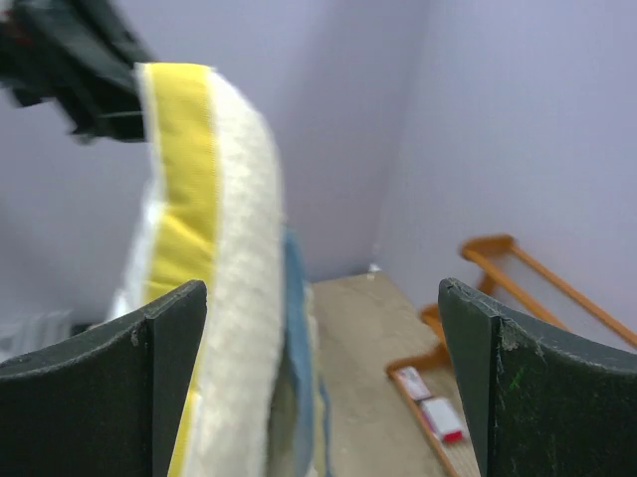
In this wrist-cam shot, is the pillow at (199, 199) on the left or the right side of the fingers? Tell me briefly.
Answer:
To reach the pillow at (199, 199), the hand has to go left.
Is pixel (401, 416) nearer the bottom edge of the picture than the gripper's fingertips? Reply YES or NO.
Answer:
YES.
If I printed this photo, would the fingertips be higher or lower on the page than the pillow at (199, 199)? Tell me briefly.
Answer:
In the photo, the fingertips appear lower than the pillow at (199, 199).
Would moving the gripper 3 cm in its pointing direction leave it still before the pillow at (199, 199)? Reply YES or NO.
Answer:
YES
